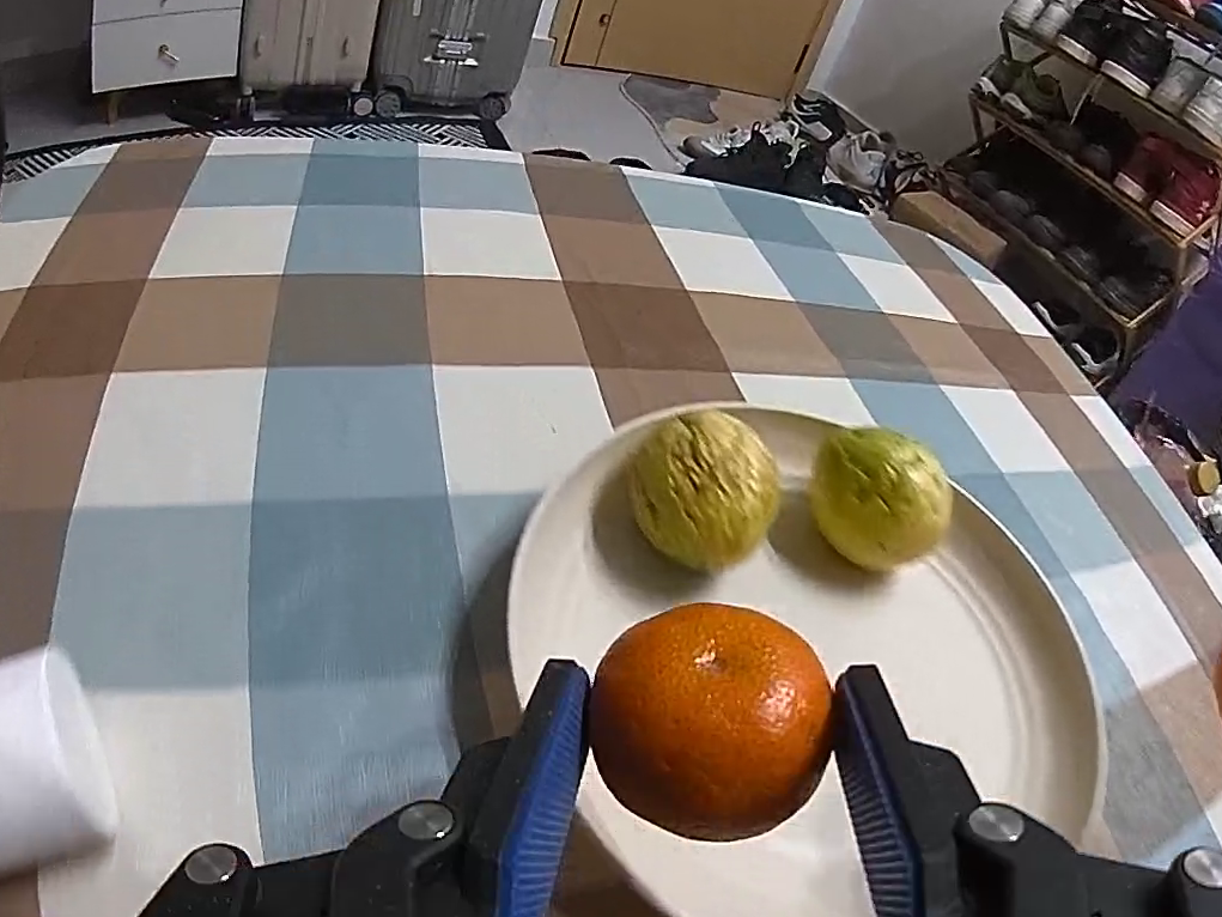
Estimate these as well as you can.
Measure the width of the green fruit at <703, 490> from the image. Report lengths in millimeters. Side to side, the width of the green fruit at <703, 490> is about 46 millimeters.
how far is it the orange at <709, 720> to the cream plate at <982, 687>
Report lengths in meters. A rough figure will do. The segment joining the orange at <709, 720> and the cream plate at <982, 687> has a length of 0.17 meters.
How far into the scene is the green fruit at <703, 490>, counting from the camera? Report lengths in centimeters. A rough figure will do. The estimated depth of the green fruit at <703, 490> from the camera is 21 centimeters.
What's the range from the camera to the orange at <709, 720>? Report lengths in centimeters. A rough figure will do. Looking through the camera, the orange at <709, 720> is about 11 centimeters away.
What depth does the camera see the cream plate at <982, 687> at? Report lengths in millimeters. From the viewpoint of this photo, the cream plate at <982, 687> is 245 millimeters away.
